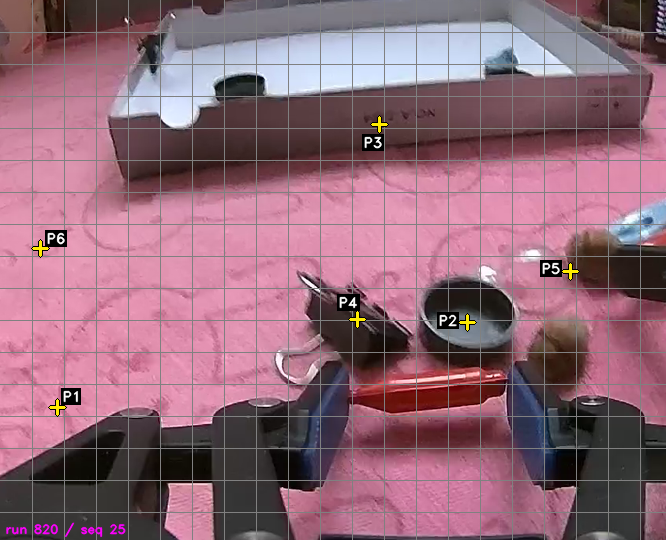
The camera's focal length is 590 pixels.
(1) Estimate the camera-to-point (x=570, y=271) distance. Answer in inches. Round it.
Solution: Looks like 9 inches.
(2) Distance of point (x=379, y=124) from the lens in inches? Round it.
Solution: It's 12 inches away.
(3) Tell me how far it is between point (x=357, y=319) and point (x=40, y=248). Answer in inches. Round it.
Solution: It's about 7 inches.
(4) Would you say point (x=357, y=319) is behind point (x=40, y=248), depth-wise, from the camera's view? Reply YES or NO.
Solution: NO
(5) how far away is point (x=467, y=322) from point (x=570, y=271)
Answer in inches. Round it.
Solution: Best guess: 2 inches.
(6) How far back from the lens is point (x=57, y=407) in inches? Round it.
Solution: Its depth is about 7 inches.
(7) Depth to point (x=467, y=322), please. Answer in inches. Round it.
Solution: The depth is 8 inches.
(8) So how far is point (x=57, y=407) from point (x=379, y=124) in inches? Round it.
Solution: Around 8 inches, point to point.
